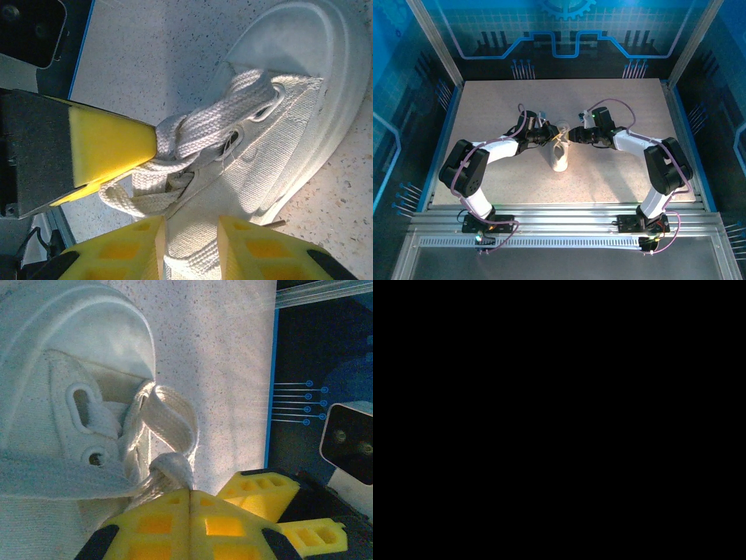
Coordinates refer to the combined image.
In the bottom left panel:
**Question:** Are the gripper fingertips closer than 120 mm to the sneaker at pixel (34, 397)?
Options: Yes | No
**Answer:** Yes

